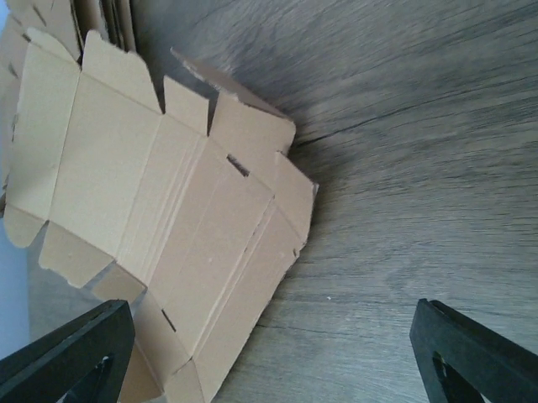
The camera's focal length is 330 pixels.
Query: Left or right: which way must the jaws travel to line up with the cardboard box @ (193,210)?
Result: left
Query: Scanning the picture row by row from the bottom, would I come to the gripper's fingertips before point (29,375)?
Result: no
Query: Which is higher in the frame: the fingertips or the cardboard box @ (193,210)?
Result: the cardboard box @ (193,210)
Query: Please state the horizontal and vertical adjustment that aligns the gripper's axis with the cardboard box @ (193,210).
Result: 2.8 in left and 2.5 in down
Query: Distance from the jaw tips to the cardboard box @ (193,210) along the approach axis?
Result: 7.7 in
